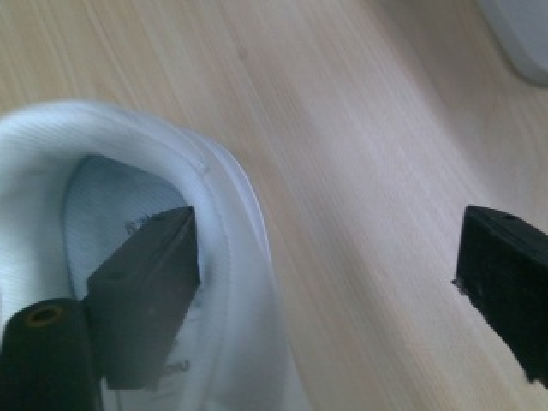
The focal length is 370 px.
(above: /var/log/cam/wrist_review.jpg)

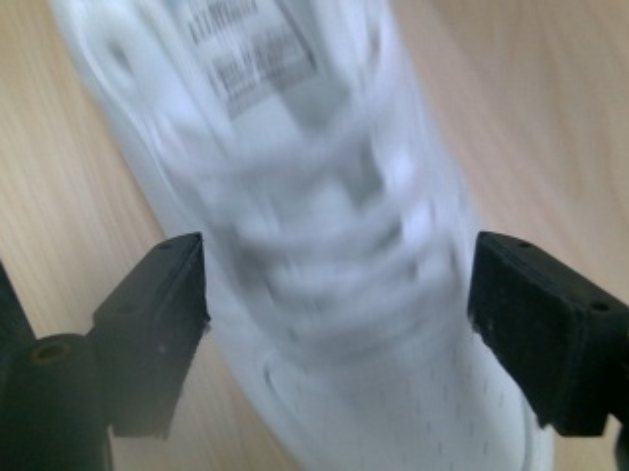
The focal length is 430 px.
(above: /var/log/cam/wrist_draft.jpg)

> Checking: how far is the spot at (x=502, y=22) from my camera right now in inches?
7.2
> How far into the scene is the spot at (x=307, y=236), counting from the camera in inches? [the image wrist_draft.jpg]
6.4
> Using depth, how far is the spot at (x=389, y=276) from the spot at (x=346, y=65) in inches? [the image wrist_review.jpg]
4.3
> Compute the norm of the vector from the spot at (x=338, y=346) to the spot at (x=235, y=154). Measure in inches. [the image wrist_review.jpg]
4.3
